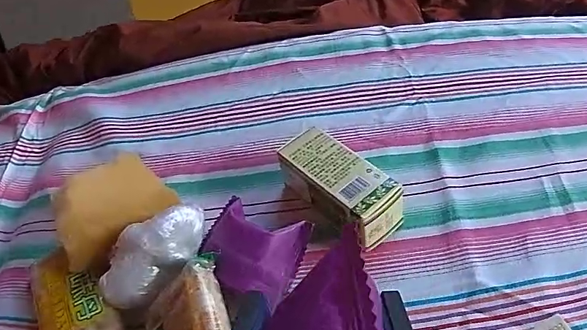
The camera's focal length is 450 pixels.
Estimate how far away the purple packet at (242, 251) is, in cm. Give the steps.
Real span ≈ 4.8 cm
Edge pixels: (205, 238), (295, 270)
Span in pixels = √((295 - 205)² + (270 - 238)²) = 96 px
Distance = focal length · real span / span in pixels = 450 · 4.8 / 96 = 22.5 cm
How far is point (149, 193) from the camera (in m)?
0.24
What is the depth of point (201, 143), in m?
0.31
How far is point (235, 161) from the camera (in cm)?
29.3
